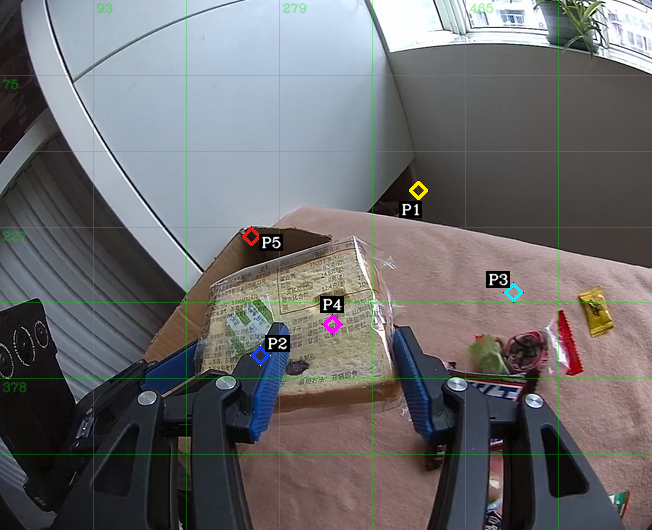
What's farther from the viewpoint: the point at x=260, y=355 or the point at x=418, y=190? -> point at x=418, y=190
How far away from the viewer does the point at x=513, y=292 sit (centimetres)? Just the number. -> 21.4
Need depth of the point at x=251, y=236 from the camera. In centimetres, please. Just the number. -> 37.0
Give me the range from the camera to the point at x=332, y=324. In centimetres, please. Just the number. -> 11.2
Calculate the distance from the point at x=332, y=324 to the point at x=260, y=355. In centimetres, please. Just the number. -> 3.4
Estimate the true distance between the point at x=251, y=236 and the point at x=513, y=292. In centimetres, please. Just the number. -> 33.0
